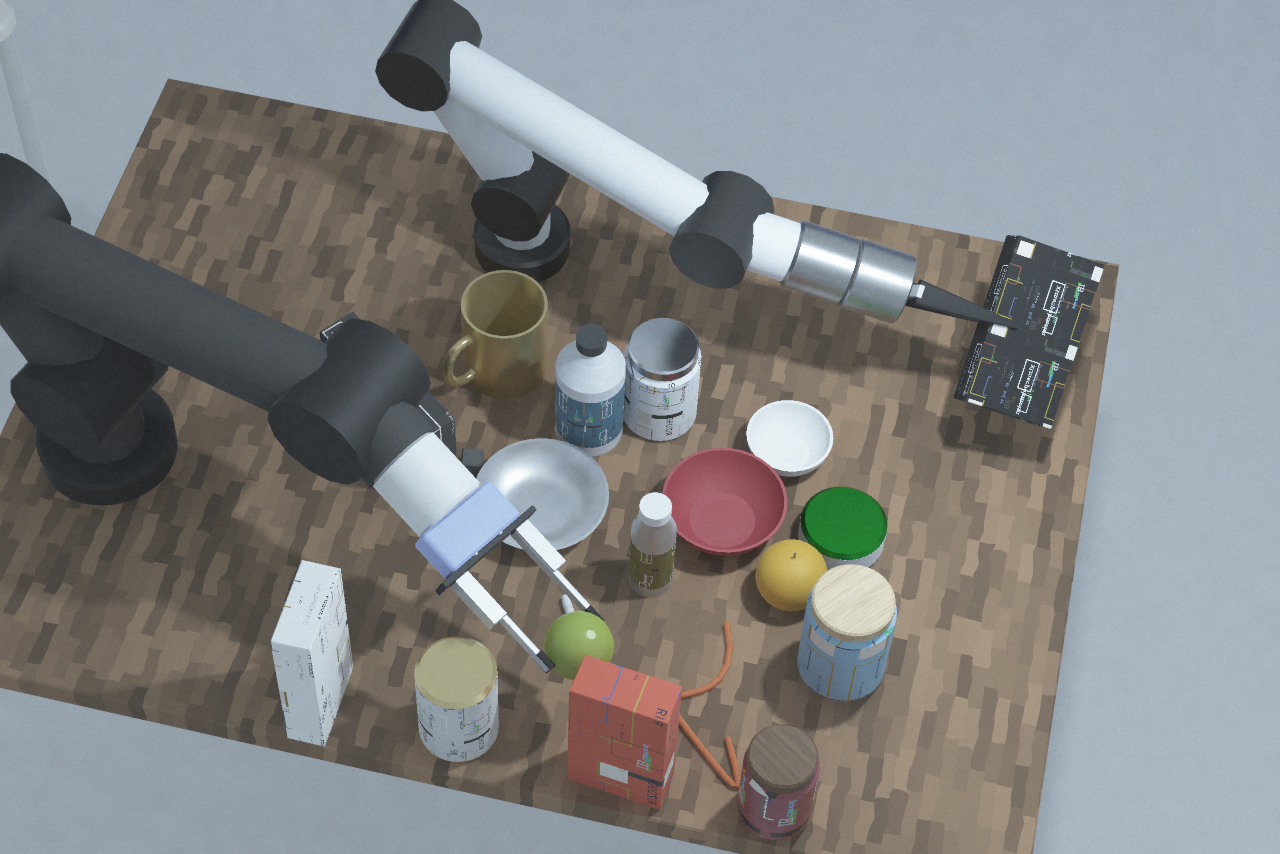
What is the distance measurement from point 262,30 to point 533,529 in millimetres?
2059

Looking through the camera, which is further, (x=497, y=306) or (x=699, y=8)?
(x=699, y=8)

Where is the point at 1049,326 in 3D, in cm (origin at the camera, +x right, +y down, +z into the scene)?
(40.0, -9.8, 236.5)

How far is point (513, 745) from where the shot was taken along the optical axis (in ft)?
7.354

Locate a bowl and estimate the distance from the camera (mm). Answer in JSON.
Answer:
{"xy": [725, 501], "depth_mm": 2401}

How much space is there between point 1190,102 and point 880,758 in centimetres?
209.3

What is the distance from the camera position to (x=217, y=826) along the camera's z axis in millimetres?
3213

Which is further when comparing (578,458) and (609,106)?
(609,106)

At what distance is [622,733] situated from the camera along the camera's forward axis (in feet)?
6.940

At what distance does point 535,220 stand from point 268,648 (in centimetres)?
51.6

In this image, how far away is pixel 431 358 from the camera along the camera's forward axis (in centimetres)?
249.6

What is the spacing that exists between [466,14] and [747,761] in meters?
0.791

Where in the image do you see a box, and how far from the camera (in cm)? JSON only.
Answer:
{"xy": [1041, 337], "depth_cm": 236.4}

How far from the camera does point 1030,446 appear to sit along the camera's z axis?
96.73 inches

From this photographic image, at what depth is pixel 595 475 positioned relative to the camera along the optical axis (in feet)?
7.847

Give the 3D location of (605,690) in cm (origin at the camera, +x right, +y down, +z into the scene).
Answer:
(-3.0, 22.8, 209.0)

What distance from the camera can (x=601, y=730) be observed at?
212.5 centimetres

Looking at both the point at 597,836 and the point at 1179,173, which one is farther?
the point at 1179,173

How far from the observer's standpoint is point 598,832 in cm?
322.7
